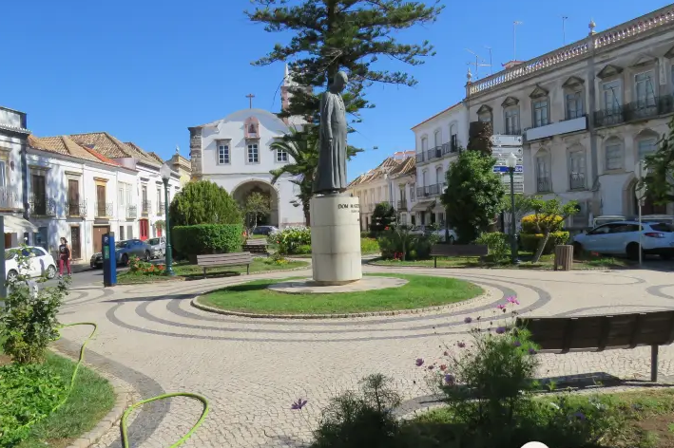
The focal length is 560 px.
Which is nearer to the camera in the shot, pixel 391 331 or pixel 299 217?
pixel 391 331

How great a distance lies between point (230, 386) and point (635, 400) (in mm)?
3699

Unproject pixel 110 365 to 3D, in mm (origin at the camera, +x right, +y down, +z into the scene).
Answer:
(-2873, 1805, 6926)

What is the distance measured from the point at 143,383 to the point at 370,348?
283cm

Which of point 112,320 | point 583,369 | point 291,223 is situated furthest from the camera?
point 291,223

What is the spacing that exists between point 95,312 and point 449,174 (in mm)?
15884

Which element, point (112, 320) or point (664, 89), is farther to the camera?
point (664, 89)

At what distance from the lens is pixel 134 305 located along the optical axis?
12.5m

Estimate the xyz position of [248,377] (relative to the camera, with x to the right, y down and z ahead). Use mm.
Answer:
(-983, 1700, 6143)

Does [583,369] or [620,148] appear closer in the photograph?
[583,369]

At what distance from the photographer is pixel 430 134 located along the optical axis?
47.4 m

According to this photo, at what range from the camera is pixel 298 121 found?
52714 millimetres

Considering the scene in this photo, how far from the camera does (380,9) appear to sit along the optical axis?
73.1 ft

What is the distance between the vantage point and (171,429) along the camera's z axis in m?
4.64

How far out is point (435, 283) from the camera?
1260 centimetres

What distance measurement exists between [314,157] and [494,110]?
15.5 m

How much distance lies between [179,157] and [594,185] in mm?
42172

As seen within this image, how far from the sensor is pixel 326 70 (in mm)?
23766

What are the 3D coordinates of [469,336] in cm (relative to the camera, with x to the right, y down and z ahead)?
(181, 155, 782)

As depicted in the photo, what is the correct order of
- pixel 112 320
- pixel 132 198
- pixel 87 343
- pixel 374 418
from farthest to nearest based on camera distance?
pixel 132 198 > pixel 112 320 > pixel 87 343 > pixel 374 418

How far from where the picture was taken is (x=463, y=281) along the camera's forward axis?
13.3 m

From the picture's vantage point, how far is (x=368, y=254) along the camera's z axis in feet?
87.9

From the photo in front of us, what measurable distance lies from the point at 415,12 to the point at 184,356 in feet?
60.6
